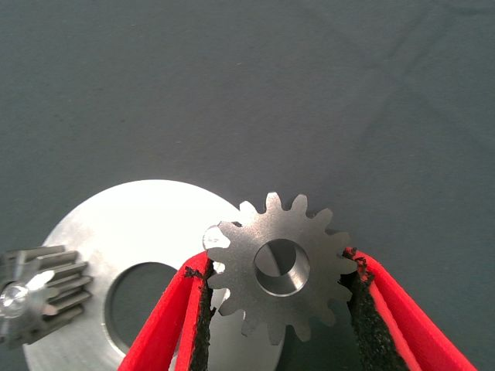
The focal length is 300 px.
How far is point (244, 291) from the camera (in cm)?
7.7
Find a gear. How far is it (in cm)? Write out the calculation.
Position in the image: (295, 295)
Edges: (210, 286), (341, 253)
Apparent size = sqrt((341 - 210)^2 + (286 - 253)^2) = 135 px
Actual size: about 3.6 cm
Distance = focal length * actual size / apparent size = 300 * 3.6 / 135 = 8.0 cm
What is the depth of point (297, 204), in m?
0.079
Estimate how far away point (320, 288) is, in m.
0.077
